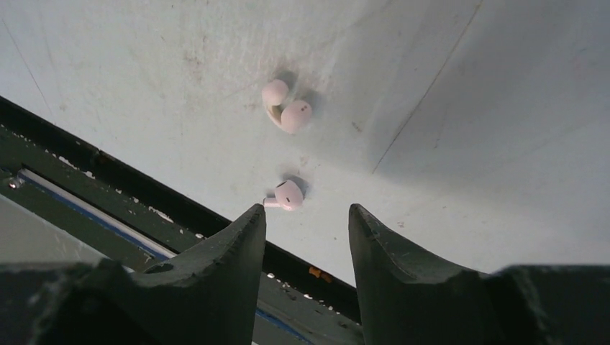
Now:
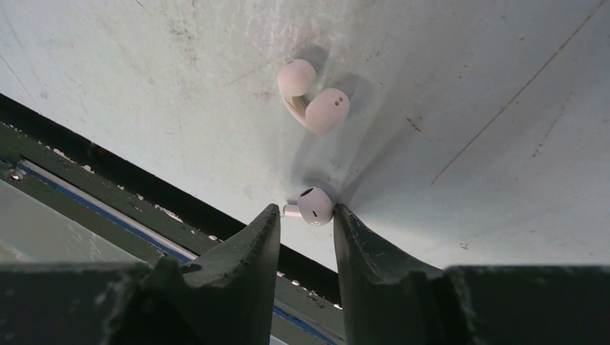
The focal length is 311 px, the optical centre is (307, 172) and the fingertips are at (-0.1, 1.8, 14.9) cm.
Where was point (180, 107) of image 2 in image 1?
[183, 116]
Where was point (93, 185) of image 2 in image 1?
[91, 190]
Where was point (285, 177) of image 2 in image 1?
[265, 173]
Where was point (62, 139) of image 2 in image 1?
[70, 147]
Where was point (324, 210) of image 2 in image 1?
[295, 197]
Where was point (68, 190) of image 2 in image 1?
[64, 197]
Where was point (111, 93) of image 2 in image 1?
[126, 105]
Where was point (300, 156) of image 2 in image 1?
[277, 154]
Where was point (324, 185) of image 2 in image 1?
[295, 178]
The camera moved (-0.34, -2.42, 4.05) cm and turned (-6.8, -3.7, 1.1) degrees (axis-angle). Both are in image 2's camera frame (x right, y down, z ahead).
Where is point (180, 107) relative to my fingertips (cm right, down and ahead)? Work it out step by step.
Match in image 1: (183, 116)
Lens distortion: small
With the camera's turn undone = (183, 116) rotated by (6.8, 3.7, -1.1) degrees = (201, 81)
Parallax in y = 81 - 107 = -26 px
Pixels from centre = 81 - 172 = -91 px
Depth = (focal length · move down - pixels from centre · move ahead) / parallax = (311 · (-2.42) - (-91) · 4.05) / (-26) = (-752.62 - (-368.55)) / (-26) = -384.07 / (-26) = 14.8 cm
Right of the camera = (x - centre x) · depth / focal length = (180 - 307) · 14.8 / 311 = -6.0 cm
Down from the camera = (y - centre y) · depth / focal length = (107 - 172) · 14.8 / 311 = -3.1 cm
Offset = (right, down, depth) - fingertips = (-6.0, -3.1, 14.8) - (-0.1, 1.8, 14.9) = (-5.9, -4.9, -0.1) cm
Is that point where the fingertips would close? no
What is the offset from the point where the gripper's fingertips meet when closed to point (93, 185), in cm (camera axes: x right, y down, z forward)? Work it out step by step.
Match in image 1: (91, 190)
Lens distortion: small
With the camera's turn undone = (91, 190) rotated by (6.8, 3.7, -1.1) degrees = (120, 157)
Parallax in y = 157 - 185 = -28 px
Pixels from centre = 157 - 172 = -15 px
Depth = (focal length · move down - pixels from centre · move ahead) / parallax = (311 · (-2.42) - (-15) · 4.05) / (-28) = (-752.62 - (-60.75)) / (-28) = -691.87 / (-28) = 24.7 cm
Right of the camera ≈ -17.2 cm
Down from the camera ≈ 1.0 cm
Offset = (right, down, depth) - fingertips = (-17.2, 1.0, 24.7) - (-0.1, 1.8, 14.9) = (-17.1, -0.8, 9.8) cm
Is that point where the fingertips would close? no
